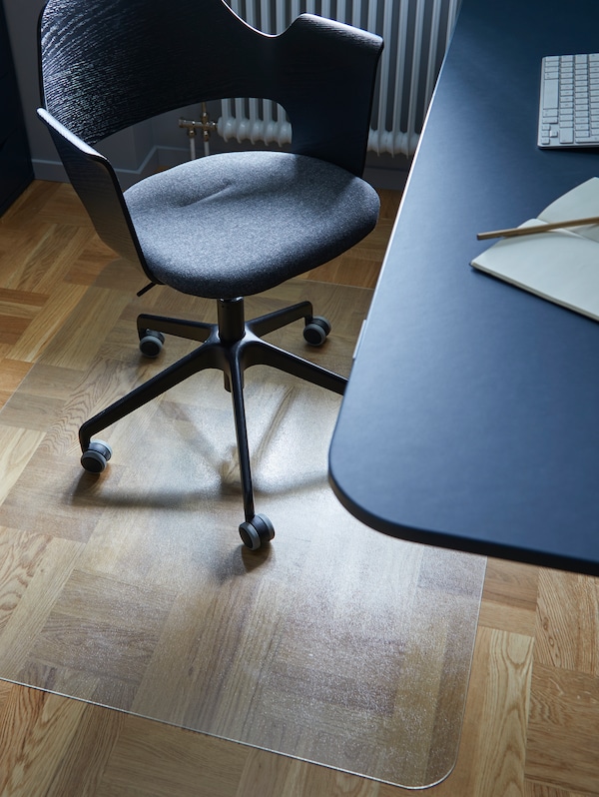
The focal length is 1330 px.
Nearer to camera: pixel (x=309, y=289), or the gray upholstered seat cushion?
the gray upholstered seat cushion
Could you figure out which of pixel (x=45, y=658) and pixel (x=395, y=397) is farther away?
pixel (x=45, y=658)
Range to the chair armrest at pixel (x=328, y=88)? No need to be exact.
around 8 feet
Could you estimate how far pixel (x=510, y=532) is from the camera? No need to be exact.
around 5 feet
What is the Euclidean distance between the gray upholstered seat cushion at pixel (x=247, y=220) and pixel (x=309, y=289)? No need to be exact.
around 2 feet
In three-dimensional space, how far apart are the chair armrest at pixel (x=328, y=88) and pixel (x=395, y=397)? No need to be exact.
around 3 feet
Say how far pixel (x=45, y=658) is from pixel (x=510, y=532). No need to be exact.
around 3 feet
